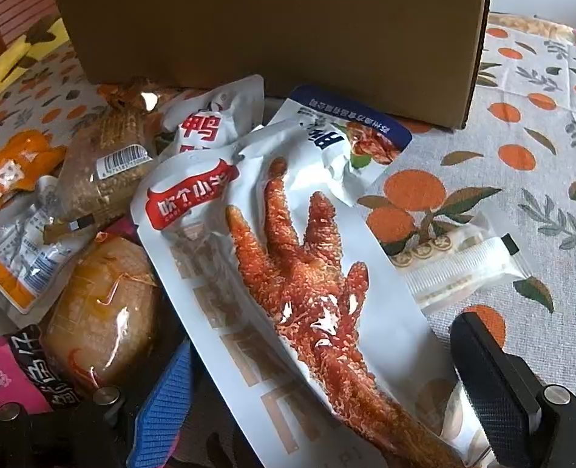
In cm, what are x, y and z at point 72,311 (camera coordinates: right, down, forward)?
(-6.6, 2.4, 9.9)

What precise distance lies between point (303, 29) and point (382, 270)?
12.6 centimetres

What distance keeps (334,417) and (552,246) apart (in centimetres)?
11.3

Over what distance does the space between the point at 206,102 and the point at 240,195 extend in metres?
0.088

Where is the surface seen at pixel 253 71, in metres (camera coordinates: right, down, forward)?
(-0.022, -0.093, 0.201)

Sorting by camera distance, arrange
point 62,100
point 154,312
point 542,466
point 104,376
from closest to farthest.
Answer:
point 542,466 < point 104,376 < point 154,312 < point 62,100

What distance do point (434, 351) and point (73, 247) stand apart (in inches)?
6.04

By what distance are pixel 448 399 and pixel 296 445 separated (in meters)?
0.045

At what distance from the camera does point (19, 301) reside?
0.431 ft

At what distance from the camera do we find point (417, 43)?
147 millimetres

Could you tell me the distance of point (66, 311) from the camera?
0.099 metres

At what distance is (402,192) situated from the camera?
15.6cm

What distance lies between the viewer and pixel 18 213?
0.613 feet

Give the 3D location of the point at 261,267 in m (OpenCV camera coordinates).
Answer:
(-0.008, 0.010, 0.107)

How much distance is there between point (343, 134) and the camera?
16.2 cm

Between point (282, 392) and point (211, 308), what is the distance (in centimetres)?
3.2

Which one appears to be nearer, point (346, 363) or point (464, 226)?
point (346, 363)

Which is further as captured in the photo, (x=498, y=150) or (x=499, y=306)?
(x=498, y=150)

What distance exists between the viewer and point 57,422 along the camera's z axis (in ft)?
0.225

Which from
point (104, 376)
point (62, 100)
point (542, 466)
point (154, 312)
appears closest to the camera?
point (542, 466)

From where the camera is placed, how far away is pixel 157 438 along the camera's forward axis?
77 mm

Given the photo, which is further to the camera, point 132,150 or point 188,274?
point 132,150

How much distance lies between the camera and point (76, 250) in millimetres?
151
